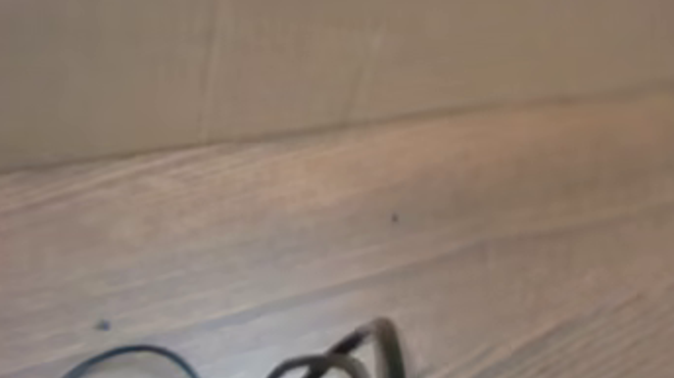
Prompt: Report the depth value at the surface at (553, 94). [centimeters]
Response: About 75.8 centimeters

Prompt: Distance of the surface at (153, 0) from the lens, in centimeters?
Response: About 45.1 centimeters

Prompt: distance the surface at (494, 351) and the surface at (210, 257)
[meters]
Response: About 0.257 meters

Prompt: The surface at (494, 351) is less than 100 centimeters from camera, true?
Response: Yep

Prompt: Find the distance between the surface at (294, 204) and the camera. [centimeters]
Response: About 58.2 centimeters

